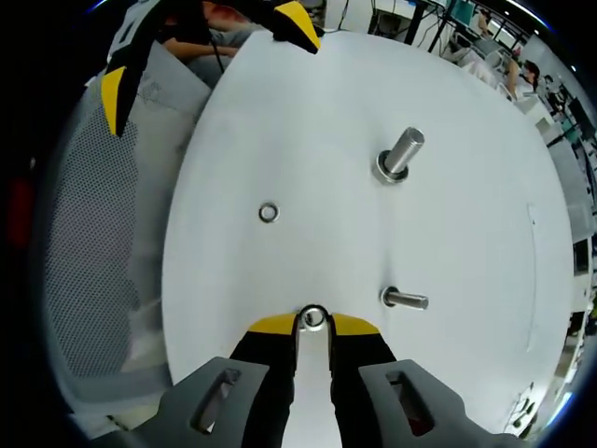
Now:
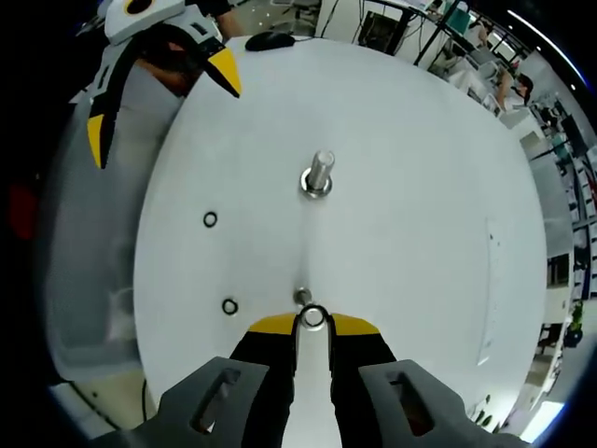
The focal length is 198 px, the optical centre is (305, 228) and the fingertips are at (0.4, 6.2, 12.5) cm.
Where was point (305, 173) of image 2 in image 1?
[379, 156]
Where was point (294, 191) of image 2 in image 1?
[367, 176]
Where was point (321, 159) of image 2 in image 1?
[412, 136]
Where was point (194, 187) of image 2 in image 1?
[242, 176]
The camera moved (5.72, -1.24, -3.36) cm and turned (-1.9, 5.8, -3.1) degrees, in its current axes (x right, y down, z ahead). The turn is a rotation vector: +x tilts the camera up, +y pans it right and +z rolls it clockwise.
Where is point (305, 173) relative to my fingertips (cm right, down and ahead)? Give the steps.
Match in image 1: (379, 156)
Lens distortion: too large to triangulate
Estimated depth ≈ 21.5 cm
Right of the camera ≈ 0.0 cm
Down from the camera ≈ -6.2 cm
Offset = (right, down, depth) - fingertips = (0.0, -6.2, 21.5) - (0.4, 6.2, 12.5) = (-0.4, -12.4, 9.0) cm
Between the fingers? no
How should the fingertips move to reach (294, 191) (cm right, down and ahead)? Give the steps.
Match in image 1: (367, 176)
Lens distortion: small
Corrected for the turn = (367, 176) rotated by (1.9, -5.8, 3.1) degrees = (349, 173)
Parallax in x = 349 - 294 = 55 px
Pixels from centre = 349 - 305 = 44 px
Depth = (focal length · move right - pixels from centre · move ahead) / parallax = (198 · 5.72 - 44 · (-3.36)) / 55 = (1132.56 - (-147.84)) / 55 = 1280.4 / 55 = 23.3 cm
Right of the camera = (x - centre x) · depth / focal length = (294 - 305) · 23.3 / 198 = -1.3 cm
Down from the camera = (y - centre y) · depth / focal length = (191 - 228) · 23.3 / 198 = -4.4 cm
Offset = (right, down, depth) - fingertips = (-1.3, -4.4, 23.3) - (0.4, 6.2, 12.5) = (-1.7, -10.6, 10.8) cm
Between the fingers? no
